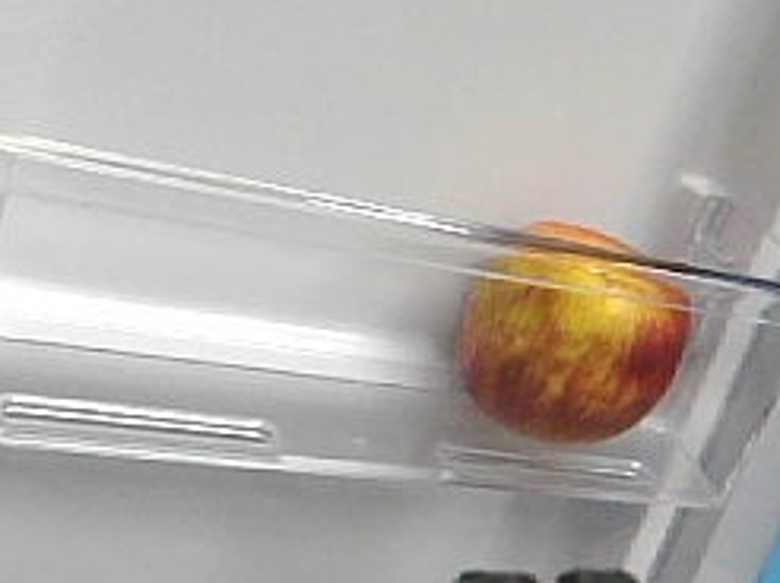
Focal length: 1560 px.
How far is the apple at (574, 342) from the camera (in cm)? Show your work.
Real size ~ 7.1 cm
Endpoints: (479, 279), (661, 400)
Apparent size = sqrt((661 - 479)**2 + (400 - 279)**2) = 219 px
Distance = focal length * real size / apparent size = 1560 * 7.1 / 219 = 50.6 cm
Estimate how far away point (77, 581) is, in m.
0.537
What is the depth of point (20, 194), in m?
0.454
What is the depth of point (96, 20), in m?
0.456
